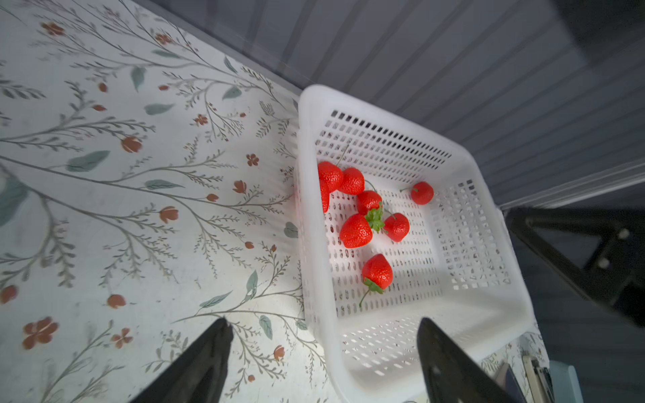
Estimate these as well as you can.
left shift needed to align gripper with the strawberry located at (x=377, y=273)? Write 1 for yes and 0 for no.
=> 0
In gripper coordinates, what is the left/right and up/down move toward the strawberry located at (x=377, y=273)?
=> right 2.7 inches, then down 4.3 inches
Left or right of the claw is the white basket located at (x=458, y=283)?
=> right
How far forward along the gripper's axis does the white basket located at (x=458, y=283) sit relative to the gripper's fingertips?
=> 8.5 inches
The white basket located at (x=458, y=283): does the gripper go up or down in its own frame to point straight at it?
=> down
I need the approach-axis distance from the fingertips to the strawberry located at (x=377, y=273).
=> 5.8 inches
